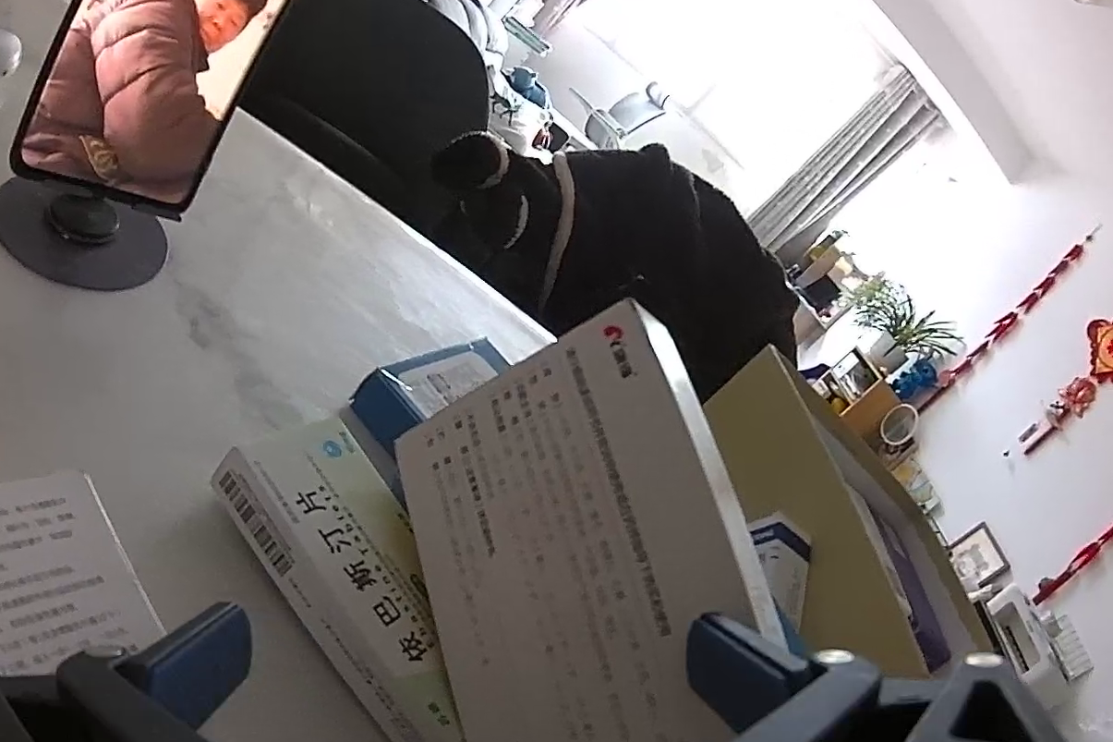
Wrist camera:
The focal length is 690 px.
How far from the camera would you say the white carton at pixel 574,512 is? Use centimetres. 18.4
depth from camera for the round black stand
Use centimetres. 24.3
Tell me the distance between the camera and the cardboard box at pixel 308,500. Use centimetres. 20.9
